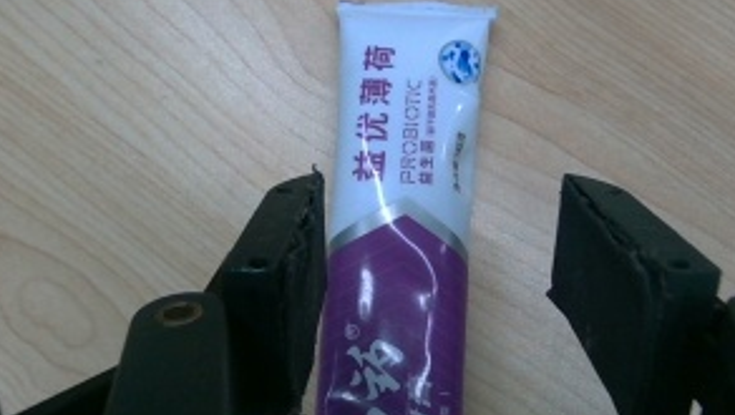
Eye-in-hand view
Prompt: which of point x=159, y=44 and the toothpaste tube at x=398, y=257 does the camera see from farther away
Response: Point x=159, y=44, it's more distant.

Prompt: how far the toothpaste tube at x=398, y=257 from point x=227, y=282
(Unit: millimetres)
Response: Just about 65mm.

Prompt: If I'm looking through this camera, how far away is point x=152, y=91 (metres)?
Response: Point x=152, y=91 sits about 0.162m away.

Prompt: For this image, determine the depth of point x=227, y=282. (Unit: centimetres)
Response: About 7.1cm.

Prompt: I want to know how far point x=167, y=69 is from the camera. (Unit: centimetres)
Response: The camera is 16.3cm from point x=167, y=69.

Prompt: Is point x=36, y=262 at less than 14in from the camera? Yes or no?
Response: Yes.

